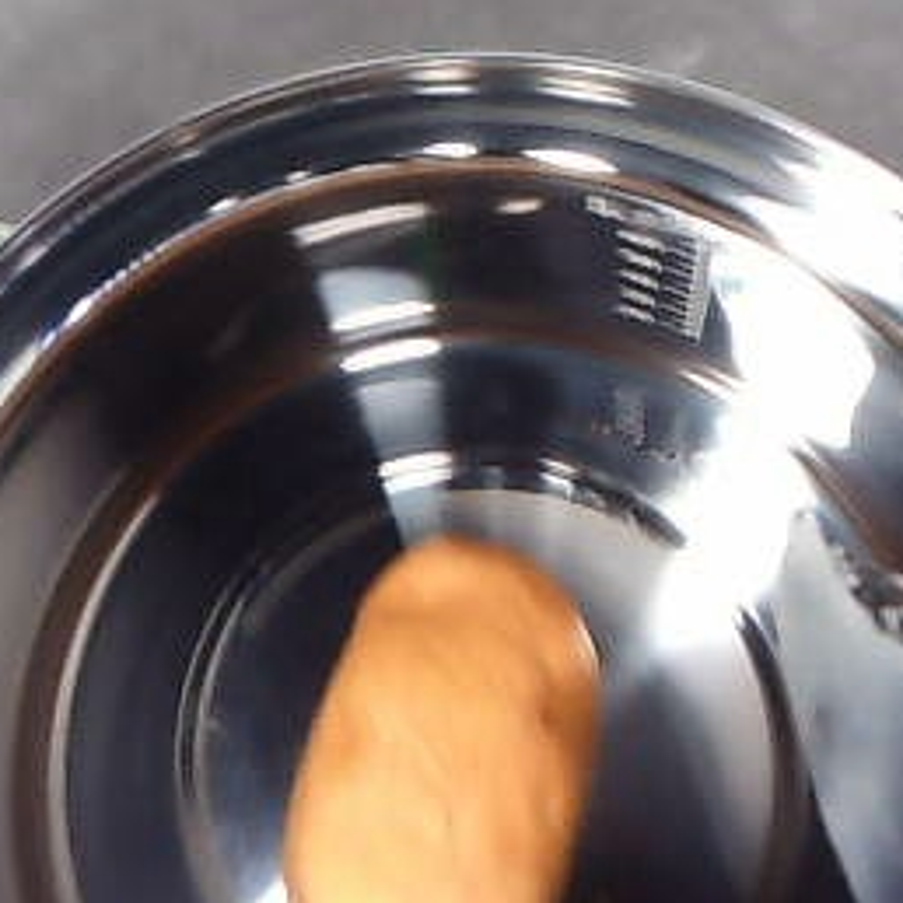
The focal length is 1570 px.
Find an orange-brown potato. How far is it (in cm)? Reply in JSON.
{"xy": [453, 740], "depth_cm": 28.5}
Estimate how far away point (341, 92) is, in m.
0.303
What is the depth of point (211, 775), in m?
0.358
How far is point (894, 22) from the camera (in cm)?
45.8
